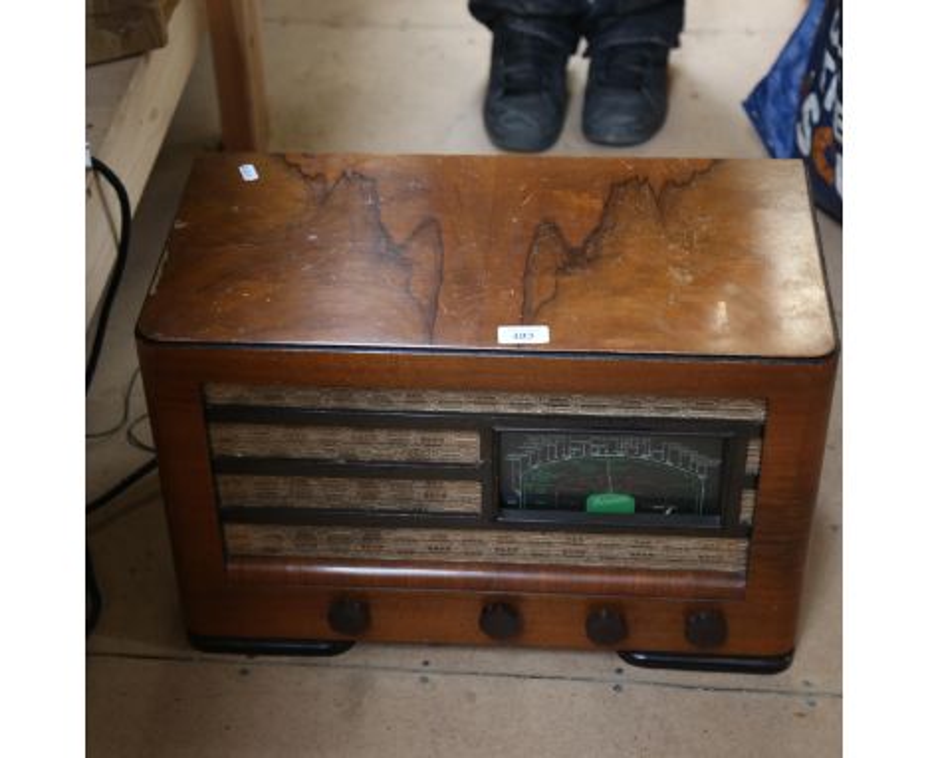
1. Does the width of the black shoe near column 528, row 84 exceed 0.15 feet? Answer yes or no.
Yes.
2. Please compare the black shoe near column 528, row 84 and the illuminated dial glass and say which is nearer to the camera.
illuminated dial glass
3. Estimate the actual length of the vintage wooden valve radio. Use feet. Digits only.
1.8
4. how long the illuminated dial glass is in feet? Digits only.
0.6
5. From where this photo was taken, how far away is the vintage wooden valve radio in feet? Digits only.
5.4
